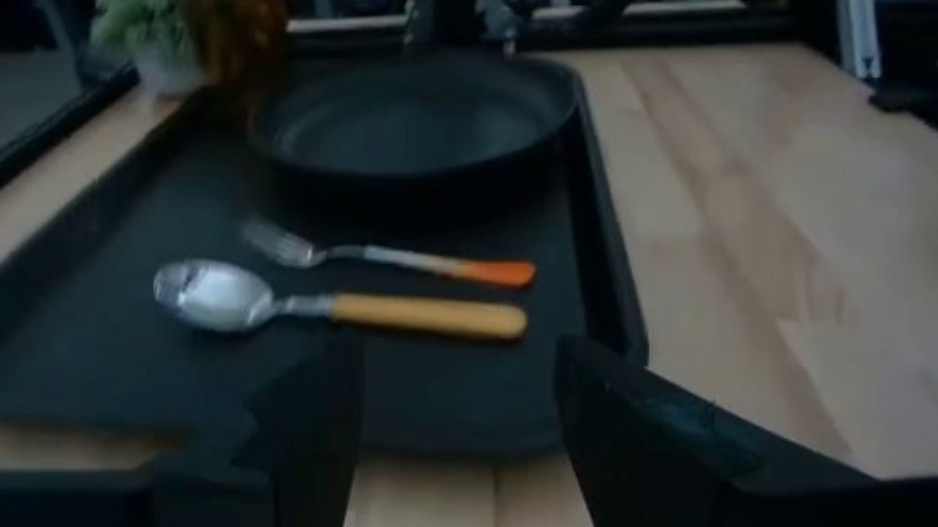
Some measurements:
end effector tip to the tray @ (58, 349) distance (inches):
11
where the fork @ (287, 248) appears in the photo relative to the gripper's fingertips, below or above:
above
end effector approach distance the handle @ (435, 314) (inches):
7
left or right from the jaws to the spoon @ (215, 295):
left
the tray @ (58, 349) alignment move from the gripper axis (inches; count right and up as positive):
(-8, -4)
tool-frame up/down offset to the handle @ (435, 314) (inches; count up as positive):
-3
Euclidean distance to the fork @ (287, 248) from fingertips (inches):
11
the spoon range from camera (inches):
12
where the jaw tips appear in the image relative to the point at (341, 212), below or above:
below
